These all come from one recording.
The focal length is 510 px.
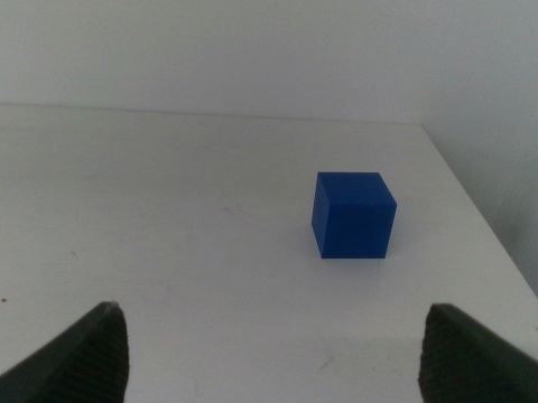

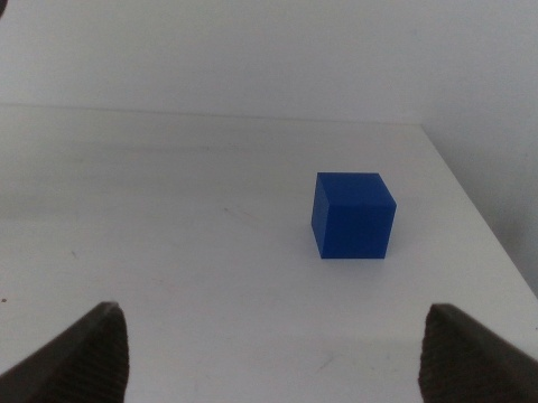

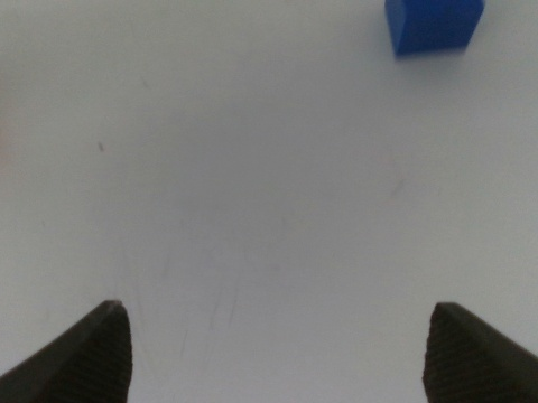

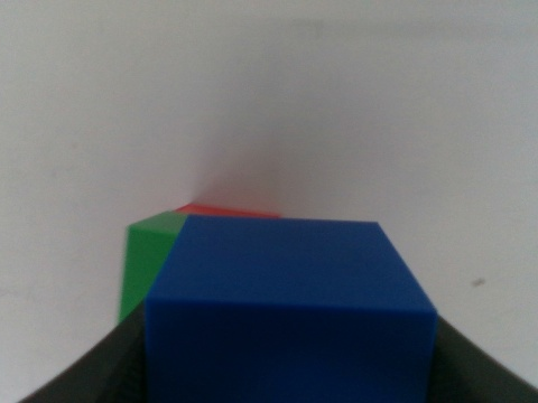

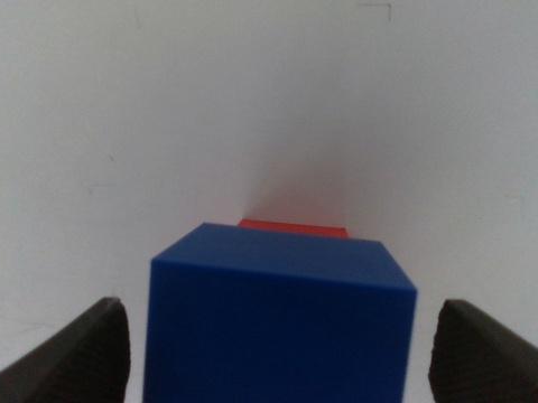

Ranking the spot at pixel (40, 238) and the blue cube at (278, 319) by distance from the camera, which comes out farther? the spot at pixel (40, 238)
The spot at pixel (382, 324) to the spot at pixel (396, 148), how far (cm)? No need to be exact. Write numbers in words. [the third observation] twelve centimetres
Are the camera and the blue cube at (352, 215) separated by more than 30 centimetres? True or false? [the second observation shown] true
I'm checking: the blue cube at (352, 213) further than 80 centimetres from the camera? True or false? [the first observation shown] false
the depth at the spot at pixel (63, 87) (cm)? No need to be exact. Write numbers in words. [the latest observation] twenty-three centimetres
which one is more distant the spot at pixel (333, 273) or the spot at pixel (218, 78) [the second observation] the spot at pixel (218, 78)
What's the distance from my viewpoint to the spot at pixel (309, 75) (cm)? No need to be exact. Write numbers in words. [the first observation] sixty-three centimetres
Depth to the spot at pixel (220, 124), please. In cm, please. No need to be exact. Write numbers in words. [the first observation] sixty-one centimetres
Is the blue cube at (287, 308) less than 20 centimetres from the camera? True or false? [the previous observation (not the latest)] true
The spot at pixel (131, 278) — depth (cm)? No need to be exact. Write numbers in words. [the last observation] twenty-three centimetres
